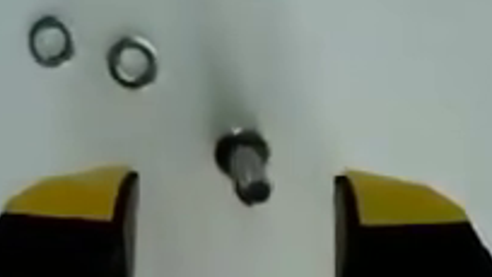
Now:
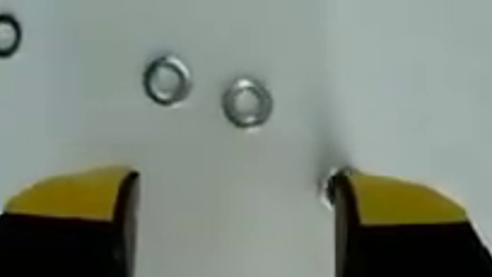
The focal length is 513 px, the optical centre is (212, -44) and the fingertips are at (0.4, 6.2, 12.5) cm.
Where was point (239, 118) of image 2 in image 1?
[125, 76]
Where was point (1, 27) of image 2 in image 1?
out of view
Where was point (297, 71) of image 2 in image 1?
[188, 25]
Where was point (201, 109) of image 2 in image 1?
[87, 69]
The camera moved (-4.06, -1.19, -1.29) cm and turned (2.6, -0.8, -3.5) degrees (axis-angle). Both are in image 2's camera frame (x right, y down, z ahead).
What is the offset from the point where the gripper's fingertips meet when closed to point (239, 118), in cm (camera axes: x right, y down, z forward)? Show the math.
Match in image 1: (125, 76)
Lens distortion: small
With the camera's turn undone = (125, 76) rotated by (-2.6, 0.8, 3.5) degrees = (123, 95)
Disparity in x = 123 − 239 = -116 px
Pixels from centre = 123 − 212 = -89 px
Depth = (focal length × move right − pixels from centre × move ahead) ÷ disparity = (513 × (-4.06) − (-89) × (-1.29)) ÷ (-116) = (-2082.78 − 114.81) ÷ (-116) = -2197.59 ÷ (-116) = 18.9 cm
Right of the camera ≈ 1.1 cm
Down from the camera ≈ 6.2 cm
From the fingertips = (right, down, depth) − fingertips = (1.1, 6.2, 18.9) − (0.4, 6.2, 12.5) = (0.7, 0.0, 6.4) cm
Would closing now pinch that exact spot? no
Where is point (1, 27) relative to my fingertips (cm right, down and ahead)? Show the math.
Match in image 1: out of view, so can't triangulate
Depth ≈ 20.2 cm
Right of the camera ≈ -8.9 cm
Down from the camera ≈ 3.0 cm
From the fingertips = (right, down, depth) − fingertips = (-8.9, 3.0, 20.2) − (0.4, 6.2, 12.5) = (-9.3, -3.2, 7.7) cm
Would closing now pinch that exact spot? no
